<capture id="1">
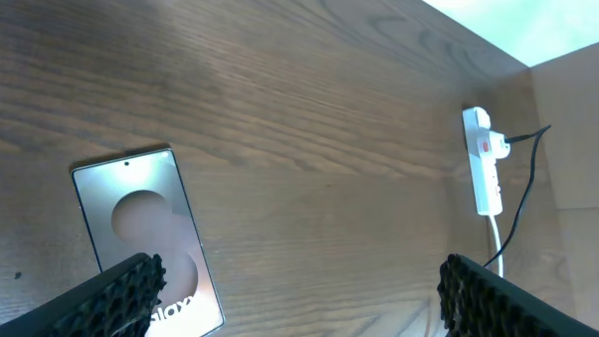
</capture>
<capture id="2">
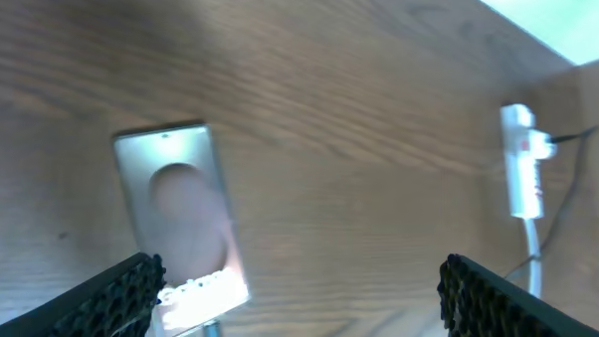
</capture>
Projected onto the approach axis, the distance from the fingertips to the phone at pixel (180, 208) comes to 14.8cm.
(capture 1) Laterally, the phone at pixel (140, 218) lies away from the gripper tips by 12.9cm to the left.
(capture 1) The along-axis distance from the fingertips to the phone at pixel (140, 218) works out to 14.0cm.
